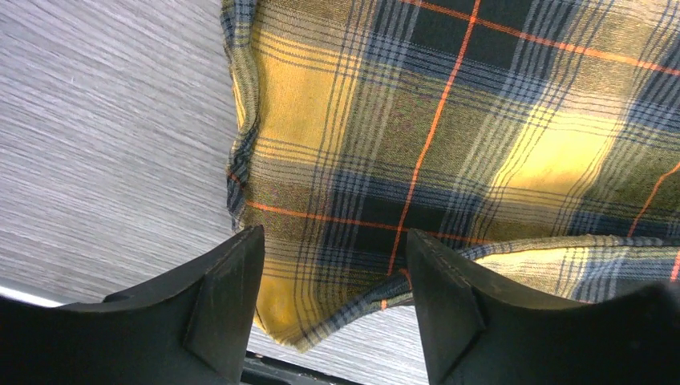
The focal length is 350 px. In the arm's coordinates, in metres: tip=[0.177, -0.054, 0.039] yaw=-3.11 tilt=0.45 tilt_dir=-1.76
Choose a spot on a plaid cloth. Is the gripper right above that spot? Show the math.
Plaid cloth: at (466, 119)
Where the gripper would land: (329, 211)
Offset right in the picture ≈ 0.061 m
Offset up in the picture ≈ 0.044 m
Picture right, in the arm's axes = (cos(yaw), sin(yaw)) = (cos(-3.11), sin(-3.11)) = (-1.000, -0.032)
Picture up, in the arm's axes = (-sin(yaw), cos(yaw)) = (0.032, -1.000)
Move = offset right × picture right + offset up × picture up = 0.061 × (-1.000, -0.032) + 0.044 × (0.032, -1.000) = (-0.060, -0.046) m
Goal = tip + move = (0.177, -0.054) + (-0.060, -0.046) = (0.117, -0.100) m
Length of the move = √((-0.060)² + (-0.046)²) = 0.076 m
Lined up (within 0.02 m)? 0.076 ≥ 0.02, so no
